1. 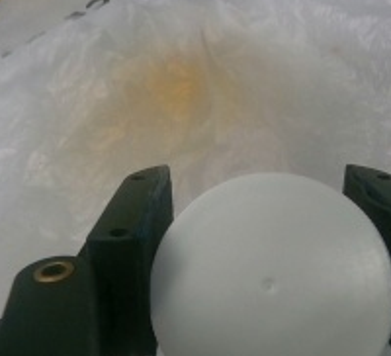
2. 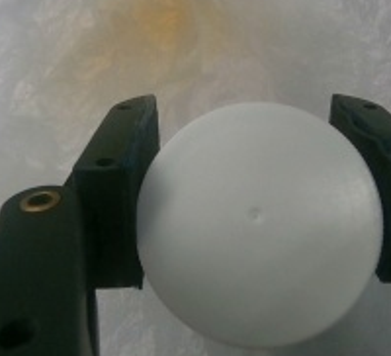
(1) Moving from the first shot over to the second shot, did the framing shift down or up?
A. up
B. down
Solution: B.
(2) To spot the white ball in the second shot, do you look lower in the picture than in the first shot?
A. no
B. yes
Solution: A.
